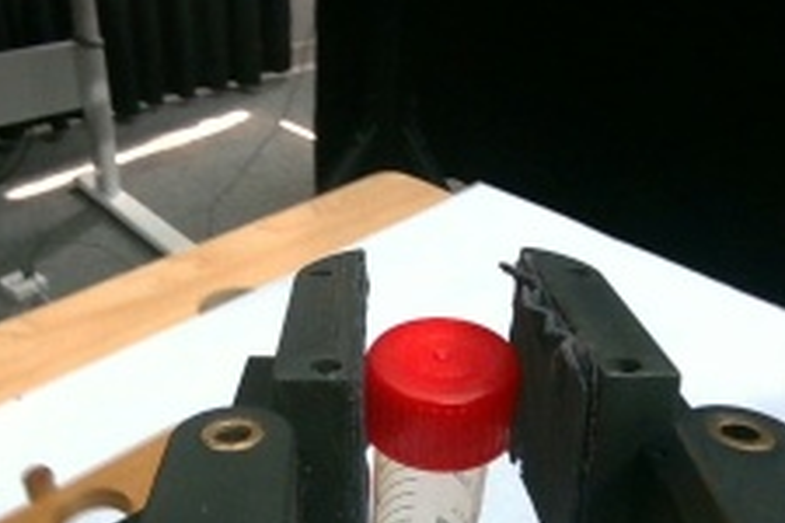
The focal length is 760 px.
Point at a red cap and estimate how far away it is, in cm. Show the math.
Location: (437, 364)
Edges: (443, 319), (443, 468)
Size in the image = 468 - 319 = 149 px
Physical size ~ 1.8 cm
Distance from the camera = focal length * physical size / size in the image = 760 * 1.8 / 149 = 9.2 cm
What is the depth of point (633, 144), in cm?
115.6
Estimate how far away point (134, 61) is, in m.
2.26
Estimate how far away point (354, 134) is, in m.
1.61
